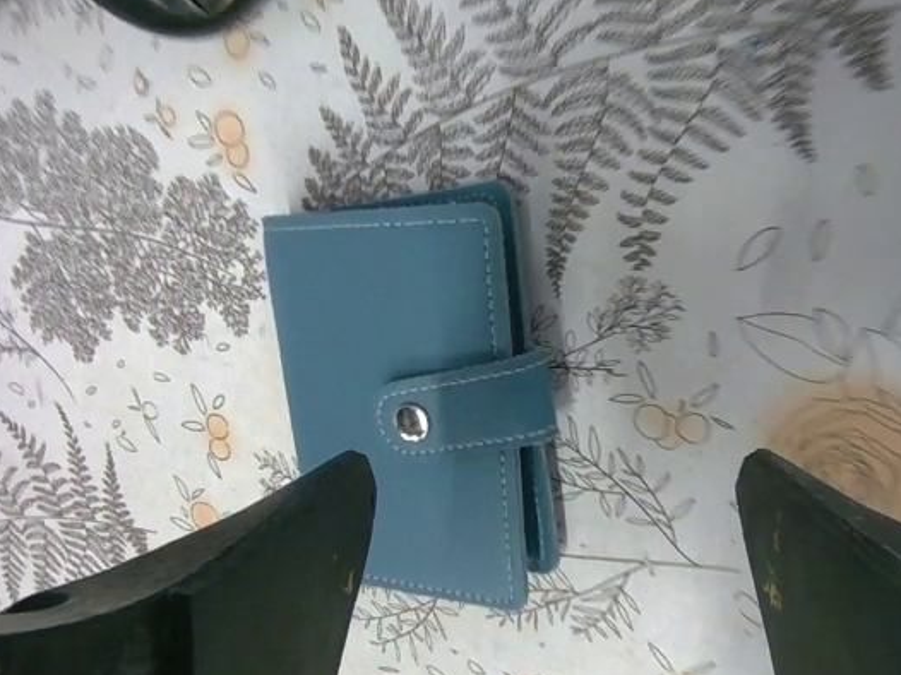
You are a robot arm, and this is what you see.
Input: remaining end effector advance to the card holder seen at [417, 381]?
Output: 3 cm
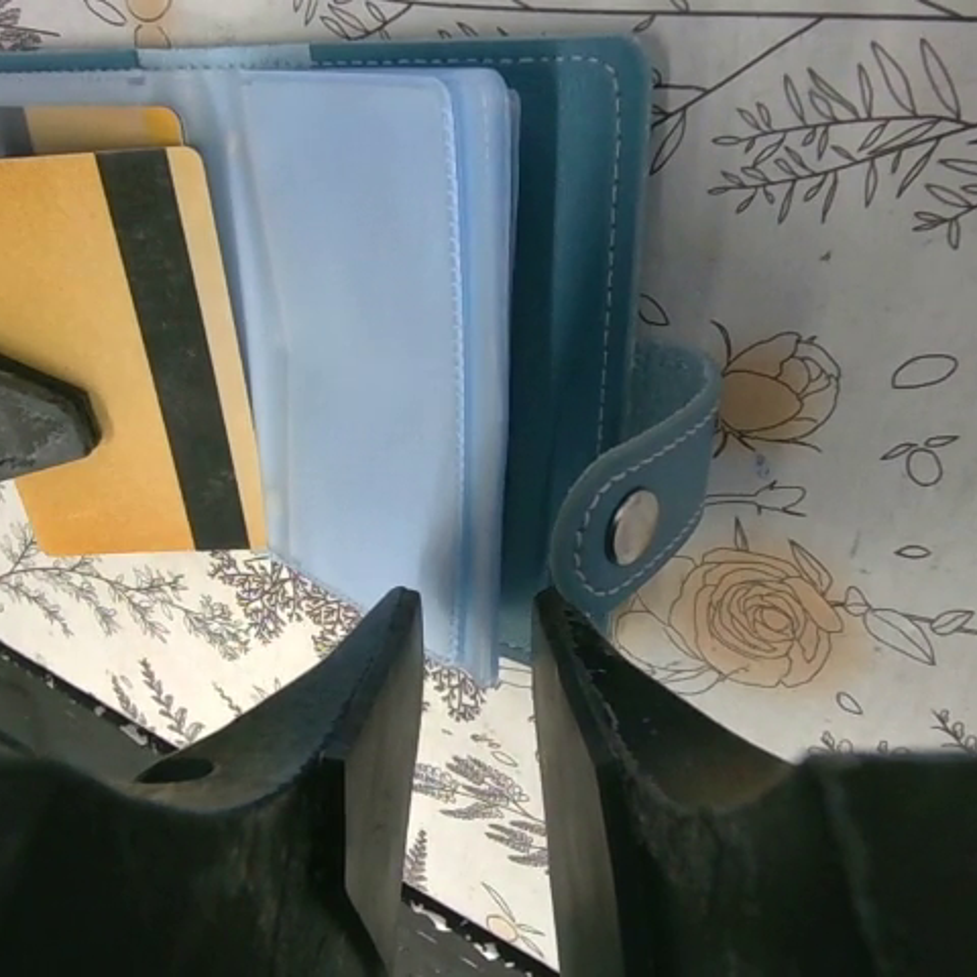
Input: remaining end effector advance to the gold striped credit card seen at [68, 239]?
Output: 6 cm
